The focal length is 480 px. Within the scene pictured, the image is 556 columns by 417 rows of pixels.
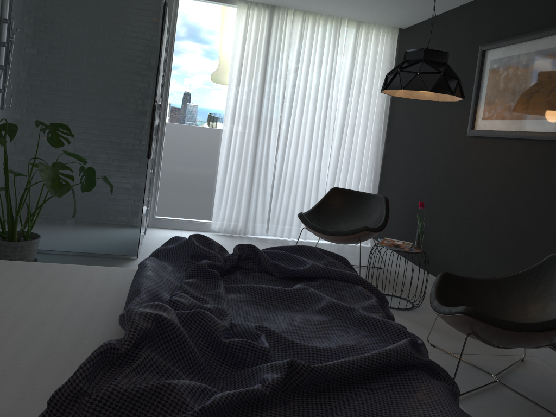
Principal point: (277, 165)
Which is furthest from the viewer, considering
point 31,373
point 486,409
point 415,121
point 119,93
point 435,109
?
point 415,121

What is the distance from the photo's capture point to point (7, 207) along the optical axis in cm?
303

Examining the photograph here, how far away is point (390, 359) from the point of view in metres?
1.35

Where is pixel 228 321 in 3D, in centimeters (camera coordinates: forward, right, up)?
(156, -16, -51)

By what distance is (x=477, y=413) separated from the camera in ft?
7.26

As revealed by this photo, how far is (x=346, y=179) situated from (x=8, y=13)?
11.7 ft

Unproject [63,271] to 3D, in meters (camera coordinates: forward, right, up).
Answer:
(2.14, -0.96, -0.47)

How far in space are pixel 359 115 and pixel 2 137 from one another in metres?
3.53

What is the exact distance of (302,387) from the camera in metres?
1.27

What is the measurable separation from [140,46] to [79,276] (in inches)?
87.1

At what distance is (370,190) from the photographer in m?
5.45

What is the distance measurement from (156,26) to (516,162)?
2.86m

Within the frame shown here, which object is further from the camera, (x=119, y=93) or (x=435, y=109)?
(x=435, y=109)

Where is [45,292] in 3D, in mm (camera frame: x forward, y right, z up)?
(1873, -907, -495)

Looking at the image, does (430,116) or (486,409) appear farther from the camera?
(430,116)

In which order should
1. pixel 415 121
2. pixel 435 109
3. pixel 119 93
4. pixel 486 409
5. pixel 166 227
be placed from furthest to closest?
pixel 166 227, pixel 415 121, pixel 435 109, pixel 119 93, pixel 486 409

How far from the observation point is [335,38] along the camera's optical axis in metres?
5.20

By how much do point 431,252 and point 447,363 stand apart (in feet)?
5.39

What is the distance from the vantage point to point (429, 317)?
11.2 feet

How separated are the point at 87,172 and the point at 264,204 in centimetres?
217

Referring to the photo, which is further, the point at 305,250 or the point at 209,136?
the point at 209,136

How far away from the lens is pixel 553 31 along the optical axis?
3.06m

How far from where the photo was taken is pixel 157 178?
5.08m
